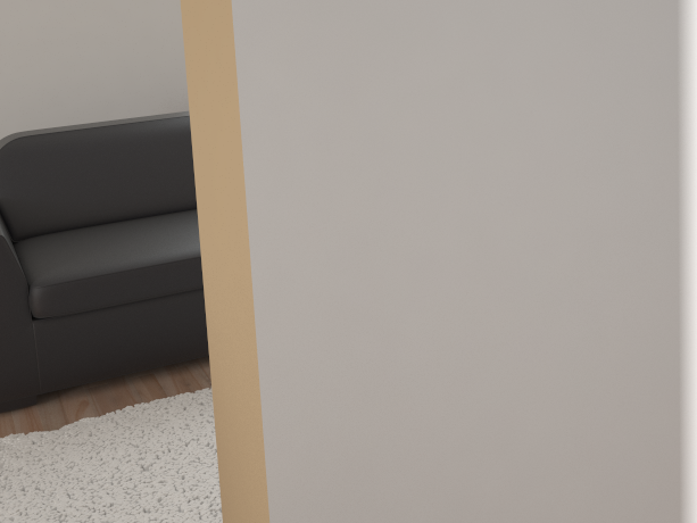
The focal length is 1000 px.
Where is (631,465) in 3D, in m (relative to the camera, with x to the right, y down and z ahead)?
(0.45, 0.32, 1.64)

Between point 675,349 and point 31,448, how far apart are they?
2387 millimetres

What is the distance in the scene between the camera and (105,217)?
4164 mm

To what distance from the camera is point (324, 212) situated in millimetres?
1303

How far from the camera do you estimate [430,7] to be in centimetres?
128

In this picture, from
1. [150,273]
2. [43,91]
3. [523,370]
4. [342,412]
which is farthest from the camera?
[43,91]

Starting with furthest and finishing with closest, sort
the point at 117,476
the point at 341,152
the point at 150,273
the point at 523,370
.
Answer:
the point at 150,273
the point at 117,476
the point at 523,370
the point at 341,152

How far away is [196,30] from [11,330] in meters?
2.50

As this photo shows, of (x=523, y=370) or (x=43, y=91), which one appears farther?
(x=43, y=91)

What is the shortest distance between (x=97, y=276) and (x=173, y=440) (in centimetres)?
67

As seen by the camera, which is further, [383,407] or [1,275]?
[1,275]

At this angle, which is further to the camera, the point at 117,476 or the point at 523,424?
the point at 117,476

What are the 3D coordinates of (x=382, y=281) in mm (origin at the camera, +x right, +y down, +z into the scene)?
(46, 25, 1365)

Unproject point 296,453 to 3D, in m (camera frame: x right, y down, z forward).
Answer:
(-0.07, 0.25, 1.38)

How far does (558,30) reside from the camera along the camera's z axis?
1371 millimetres

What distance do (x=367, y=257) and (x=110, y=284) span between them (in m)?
2.47

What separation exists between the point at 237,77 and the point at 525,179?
1.49ft

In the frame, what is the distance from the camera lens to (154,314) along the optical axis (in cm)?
378

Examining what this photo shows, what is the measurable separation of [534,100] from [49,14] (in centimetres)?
400

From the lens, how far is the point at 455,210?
1.38 metres

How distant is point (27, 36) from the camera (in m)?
4.85

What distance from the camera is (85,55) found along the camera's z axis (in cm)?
498

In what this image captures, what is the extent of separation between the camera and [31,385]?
12.1ft
